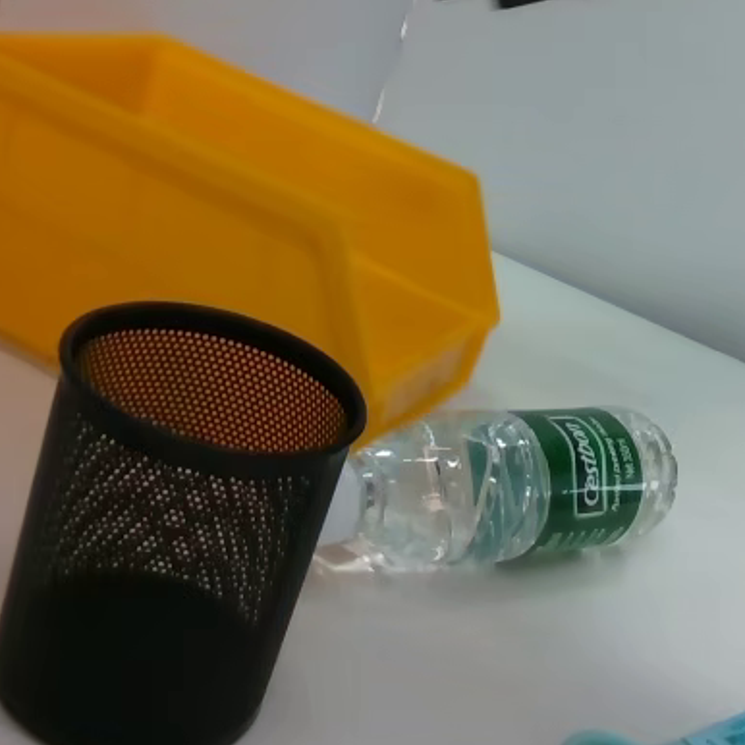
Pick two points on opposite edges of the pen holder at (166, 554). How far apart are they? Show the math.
Actual size ≈ 7.6 cm
Edges: (27, 508), (308, 570)
Size in the image = √((308 - 27)² + (570 - 508)²) = 288 px
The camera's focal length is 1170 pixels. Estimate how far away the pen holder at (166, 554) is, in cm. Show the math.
Depth = focal length · actual size / size in the image = 1170 · 7.6 / 288 = 30.9 cm
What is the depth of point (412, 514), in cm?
43.0
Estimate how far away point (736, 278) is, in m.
0.838
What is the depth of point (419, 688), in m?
0.392
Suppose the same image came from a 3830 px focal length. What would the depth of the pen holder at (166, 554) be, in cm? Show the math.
Depth = focal length · actual size / size in the image = 3830 · 7.6 / 288 = 101.1 cm
